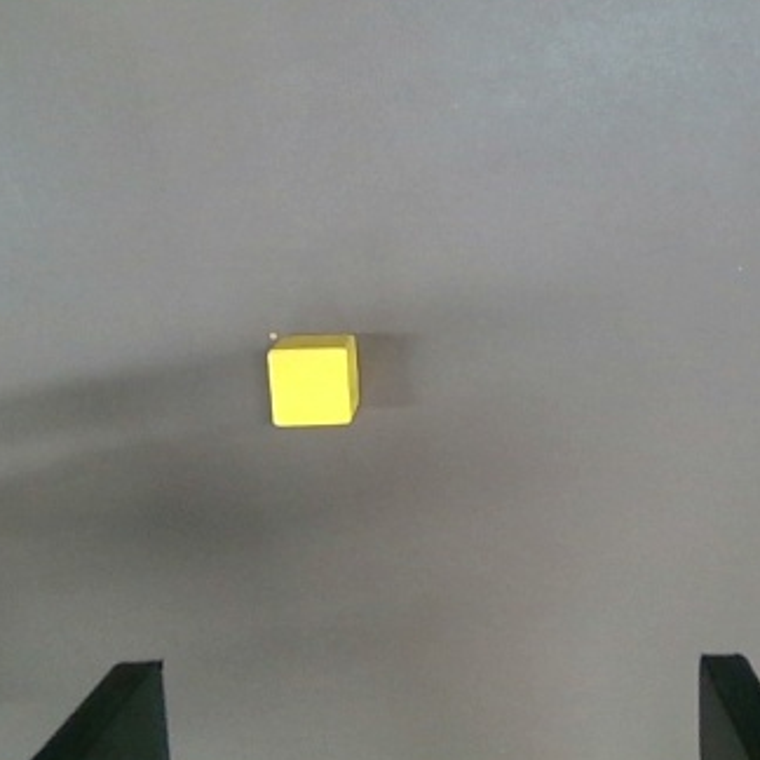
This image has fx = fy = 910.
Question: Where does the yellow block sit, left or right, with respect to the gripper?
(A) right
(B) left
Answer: B

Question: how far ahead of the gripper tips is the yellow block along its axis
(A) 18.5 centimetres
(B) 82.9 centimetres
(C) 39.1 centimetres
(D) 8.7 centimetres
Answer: C

